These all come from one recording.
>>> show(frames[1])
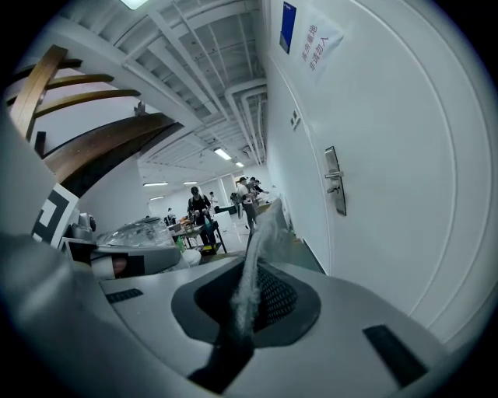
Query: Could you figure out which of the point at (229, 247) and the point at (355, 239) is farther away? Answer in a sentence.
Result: The point at (229, 247) is deeper.
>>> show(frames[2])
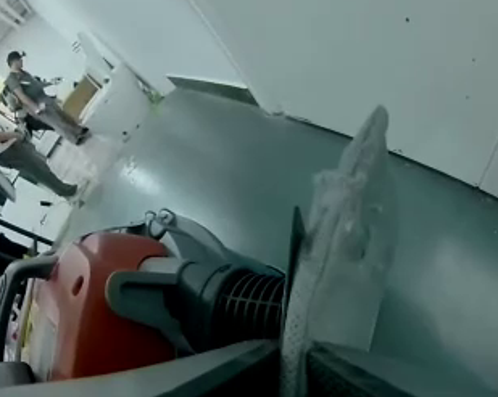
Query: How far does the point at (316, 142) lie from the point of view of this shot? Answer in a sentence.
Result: It's roughly 0.63 m from the lens.
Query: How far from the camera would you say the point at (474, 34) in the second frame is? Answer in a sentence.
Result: It's about 0.18 m away.
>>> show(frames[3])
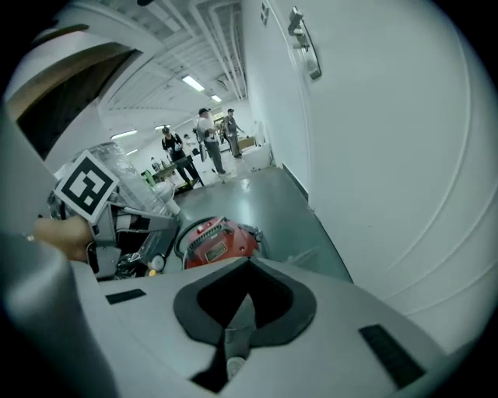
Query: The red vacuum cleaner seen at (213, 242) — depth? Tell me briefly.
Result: Maybe 0.32 m.
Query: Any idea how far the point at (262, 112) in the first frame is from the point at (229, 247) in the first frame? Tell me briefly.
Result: About 2.98 m apart.
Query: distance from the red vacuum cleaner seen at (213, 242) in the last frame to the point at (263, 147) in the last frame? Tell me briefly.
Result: ~2.47 m
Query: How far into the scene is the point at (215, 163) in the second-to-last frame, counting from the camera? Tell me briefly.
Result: Depth: 0.84 m.
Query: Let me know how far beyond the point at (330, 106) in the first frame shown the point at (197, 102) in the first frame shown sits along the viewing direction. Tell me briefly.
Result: About 1.09 m.
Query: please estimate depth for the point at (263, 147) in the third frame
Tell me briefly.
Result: 2.41 m or so.
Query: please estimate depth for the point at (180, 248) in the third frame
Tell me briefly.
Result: Around 0.92 m.
